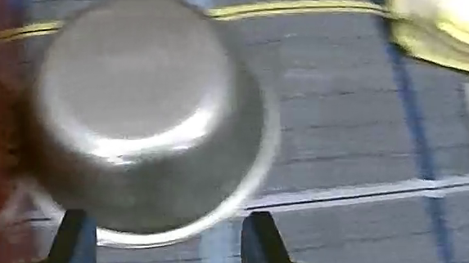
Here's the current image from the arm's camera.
Q: Does the steel bowl fit in 0.14 m of space side to side?
A: Yes
Q: The steel bowl — depth? Roughly is fine. Reply in plain English.
A: Its depth is about 0.19 m.
